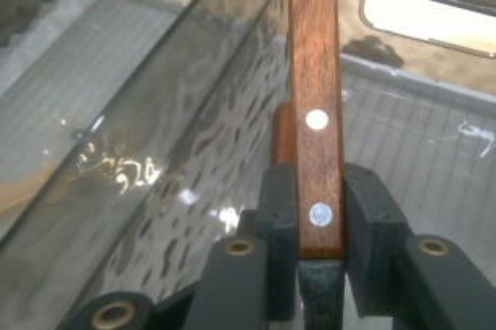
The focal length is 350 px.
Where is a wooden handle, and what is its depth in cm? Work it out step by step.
Position in the image: (316, 81)
Endpoints: (295, 117), (341, 115)
Size in the image = sqrt((341 - 295)^2 + (117 - 115)^2) = 46 px
Actual size: about 1.2 cm
Depth = focal length * actual size / size in the image = 350 * 1.2 / 46 = 9.1 cm
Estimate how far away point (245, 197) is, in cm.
19.9
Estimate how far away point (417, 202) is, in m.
0.195
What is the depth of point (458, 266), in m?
0.063
